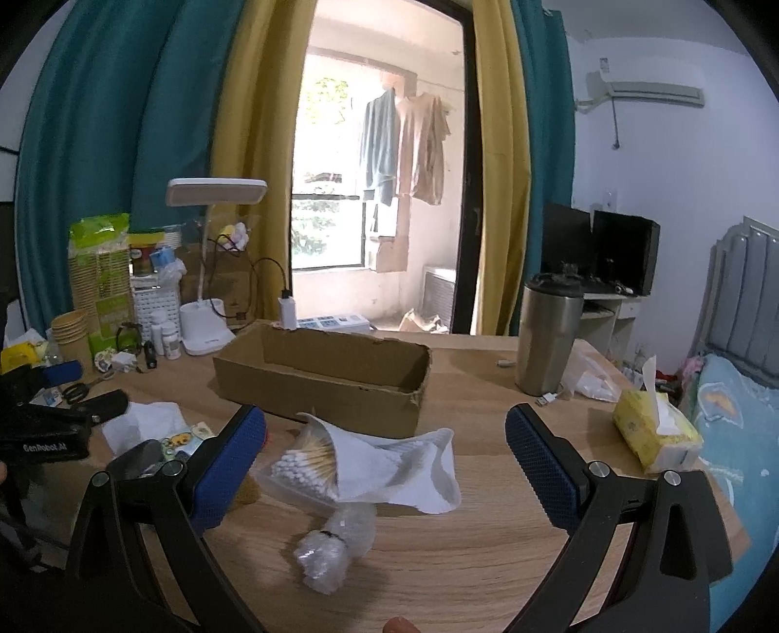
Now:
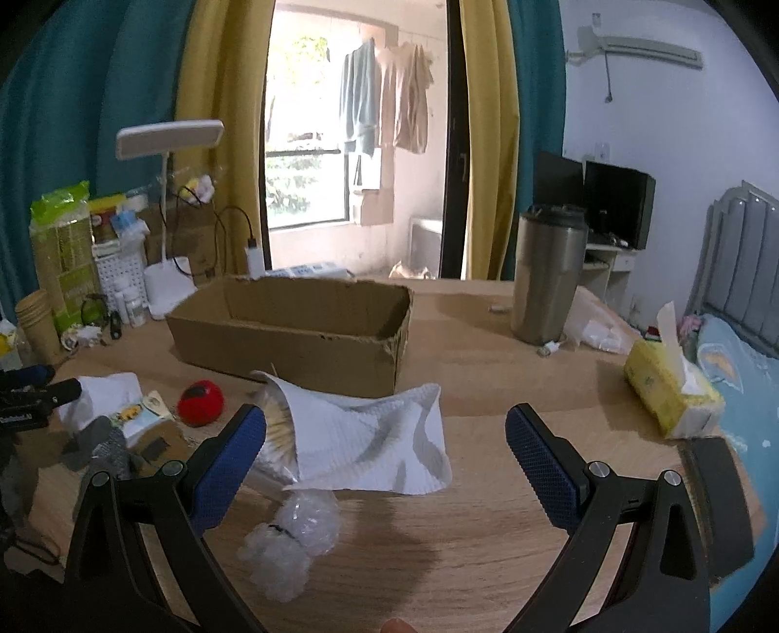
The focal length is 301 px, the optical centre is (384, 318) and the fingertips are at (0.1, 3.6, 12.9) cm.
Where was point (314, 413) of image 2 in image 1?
[352, 450]
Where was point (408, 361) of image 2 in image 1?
[426, 409]
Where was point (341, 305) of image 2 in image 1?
[369, 359]
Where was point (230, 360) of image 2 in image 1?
[273, 401]
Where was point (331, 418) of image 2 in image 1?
[365, 453]
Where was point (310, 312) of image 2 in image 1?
[341, 363]
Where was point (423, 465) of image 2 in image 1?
[438, 491]
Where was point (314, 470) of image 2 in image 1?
[351, 493]
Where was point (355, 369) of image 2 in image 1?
[384, 415]
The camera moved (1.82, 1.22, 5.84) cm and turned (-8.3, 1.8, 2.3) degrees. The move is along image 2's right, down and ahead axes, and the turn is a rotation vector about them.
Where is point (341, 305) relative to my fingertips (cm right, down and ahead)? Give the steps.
Match in image 1: (369, 359)
Lens distortion: small
With the camera's turn undone = (369, 359) rotated by (8.3, -1.8, -2.3) degrees = (360, 316)
Parallax in x = 360 - 341 = 19 px
Pixels from centre = 360 - 384 = -24 px
Depth = (focal length * move right - pixels from centre * move ahead) / parallax = (301 * 1.82 - (-24) * 5.84) / 19 = (547.82 - (-140.16)) / 19 = 687.98 / 19 = 36.2 cm
Right of the camera = (x - centre x) * depth / focal length = (341 - 384) * 36.2 / 301 = -5.2 cm
Down from the camera = (y - centre y) * depth / focal length = (305 - 318) * 36.2 / 301 = -1.6 cm
Offset = (right, down, depth) - fingertips = (-5.2, -1.6, 36.2) - (0.1, 3.6, 12.9) = (-5.3, -5.2, 23.3) cm
Is that point where the fingertips would close? no
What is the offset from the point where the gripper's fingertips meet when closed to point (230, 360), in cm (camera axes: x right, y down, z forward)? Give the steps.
Match in image 1: (273, 401)
Lens distortion: too large to triangulate
Depth by eye ~ 27.4 cm
Right of the camera ~ -15.6 cm
Down from the camera ~ 4.2 cm
Offset = (right, down, depth) - fingertips = (-15.6, 4.2, 27.4) - (0.1, 3.6, 12.9) = (-15.7, 0.6, 14.5) cm
Is that point where the fingertips would close? no
